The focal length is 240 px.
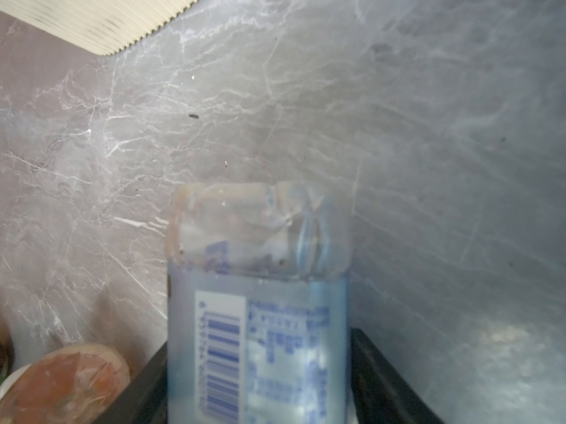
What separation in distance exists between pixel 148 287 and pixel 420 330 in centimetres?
14.8

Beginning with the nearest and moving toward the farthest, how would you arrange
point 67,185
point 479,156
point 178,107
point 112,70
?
point 479,156, point 178,107, point 112,70, point 67,185

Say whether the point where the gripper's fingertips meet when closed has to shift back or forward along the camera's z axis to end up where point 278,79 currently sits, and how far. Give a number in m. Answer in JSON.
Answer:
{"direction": "forward", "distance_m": 0.018}

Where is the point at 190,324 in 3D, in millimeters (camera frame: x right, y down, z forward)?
(-25, 29, 64)

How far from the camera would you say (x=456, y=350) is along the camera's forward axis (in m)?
0.091

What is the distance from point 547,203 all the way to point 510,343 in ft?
0.147

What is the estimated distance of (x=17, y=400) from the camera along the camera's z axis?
0.345ft

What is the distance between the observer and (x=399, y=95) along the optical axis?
95 mm

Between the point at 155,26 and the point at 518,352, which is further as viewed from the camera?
the point at 155,26

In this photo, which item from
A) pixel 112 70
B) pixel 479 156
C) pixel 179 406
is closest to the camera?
pixel 179 406

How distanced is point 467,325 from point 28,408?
0.624 feet

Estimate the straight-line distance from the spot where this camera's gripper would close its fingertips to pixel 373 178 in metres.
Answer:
0.075

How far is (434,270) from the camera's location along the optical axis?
0.304 ft

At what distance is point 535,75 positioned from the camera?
82 mm

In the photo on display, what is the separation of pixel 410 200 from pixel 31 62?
0.319 m

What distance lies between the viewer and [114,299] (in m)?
0.160

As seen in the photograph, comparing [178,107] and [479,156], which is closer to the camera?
[479,156]

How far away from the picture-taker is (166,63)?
13.8 centimetres

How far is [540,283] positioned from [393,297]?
4.3 centimetres

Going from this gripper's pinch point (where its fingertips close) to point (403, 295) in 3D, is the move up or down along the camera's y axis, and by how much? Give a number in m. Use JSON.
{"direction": "up", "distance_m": 0.018}

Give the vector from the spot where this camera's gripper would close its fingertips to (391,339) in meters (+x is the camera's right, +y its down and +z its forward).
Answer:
(0.050, -0.001, 0.003)

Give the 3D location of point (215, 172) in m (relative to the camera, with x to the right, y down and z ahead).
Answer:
(-0.037, -0.020, 0.127)

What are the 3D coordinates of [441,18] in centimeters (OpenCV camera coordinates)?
(5.8, -6.7, 9.0)

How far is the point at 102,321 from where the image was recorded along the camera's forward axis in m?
0.165

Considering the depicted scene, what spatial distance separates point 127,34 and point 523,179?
0.206m

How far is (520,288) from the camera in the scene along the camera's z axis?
8.4cm

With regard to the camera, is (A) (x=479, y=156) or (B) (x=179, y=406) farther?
(A) (x=479, y=156)
